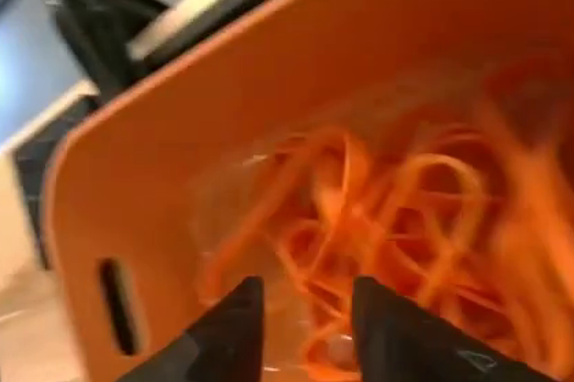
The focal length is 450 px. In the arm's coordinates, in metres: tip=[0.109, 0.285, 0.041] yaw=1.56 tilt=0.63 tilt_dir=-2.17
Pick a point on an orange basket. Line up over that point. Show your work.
Orange basket: at (363, 22)
Where the gripper would land: (344, 282)
Error right in the picture ~ 0.010 m
Error up in the picture ~ 0.069 m
Picture right, in the arm's axes = (cos(yaw), sin(yaw)) = (cos(1.56), sin(1.56)) = (0.011, 1.000)
Picture up, in the arm's axes = (-sin(yaw), cos(yaw)) = (-1.000, 0.011)
Move = error right * picture right + error up * picture up = 0.010 * (0.011, 1.000) + 0.069 * (-1.000, 0.011) = (-0.069, 0.011) m
New position = tip + move = (0.109, 0.285) + (-0.069, 0.011) = (0.040, 0.296) m
Length of the move = sqrt((-0.069)**2 + 0.011**2) = 0.070 m
Already lined up (within 0.02 m)? 0.070 >= 0.02, so no
